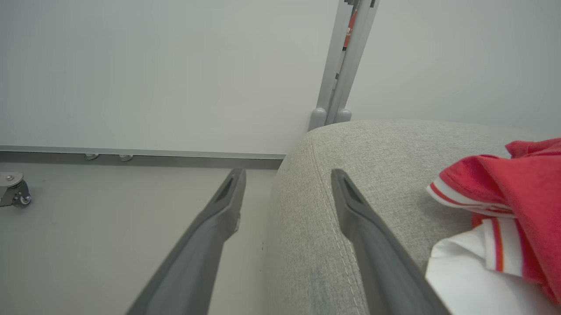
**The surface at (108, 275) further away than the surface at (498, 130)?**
yes

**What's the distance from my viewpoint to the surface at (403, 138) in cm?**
24.3

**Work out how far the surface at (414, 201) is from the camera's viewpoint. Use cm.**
17.2

